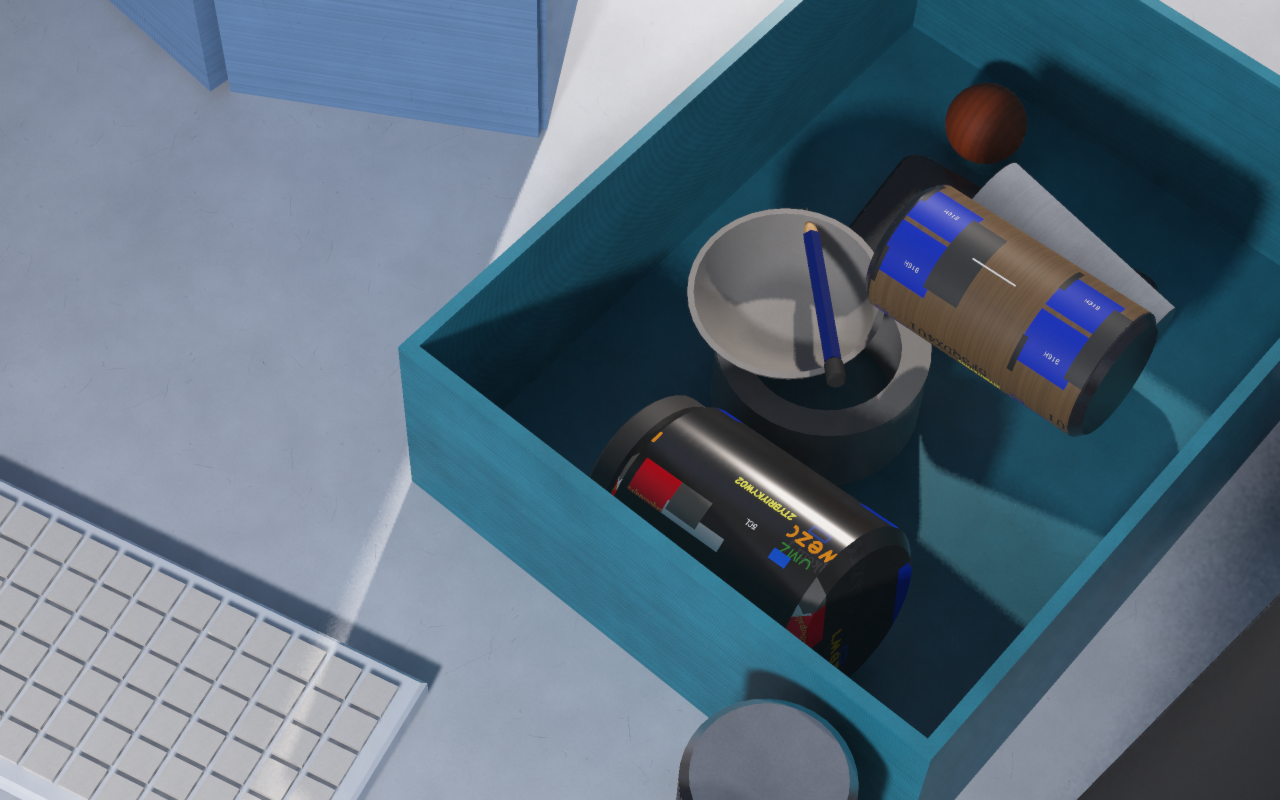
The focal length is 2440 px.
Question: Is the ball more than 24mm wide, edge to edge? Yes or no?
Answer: yes

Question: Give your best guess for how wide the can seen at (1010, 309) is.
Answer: Side to side, the width of the can seen at (1010, 309) is about 65mm.

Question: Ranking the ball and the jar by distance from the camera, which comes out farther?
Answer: Of the ball and the jar, the one with the larger depth is the ball.

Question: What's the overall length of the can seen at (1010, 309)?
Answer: End to end, the can seen at (1010, 309) spans about 132mm.

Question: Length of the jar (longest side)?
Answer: The estimated length of the jar is 151mm.

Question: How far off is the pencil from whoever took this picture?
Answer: The pencil sits 1139mm from the camera.

